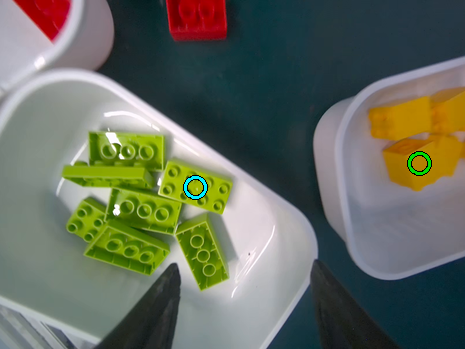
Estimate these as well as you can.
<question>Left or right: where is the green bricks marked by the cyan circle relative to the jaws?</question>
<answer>Left.</answer>
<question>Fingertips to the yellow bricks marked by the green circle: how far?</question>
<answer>About 8 inches.</answer>
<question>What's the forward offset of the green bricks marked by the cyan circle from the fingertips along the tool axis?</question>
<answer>About 4 inches.</answer>
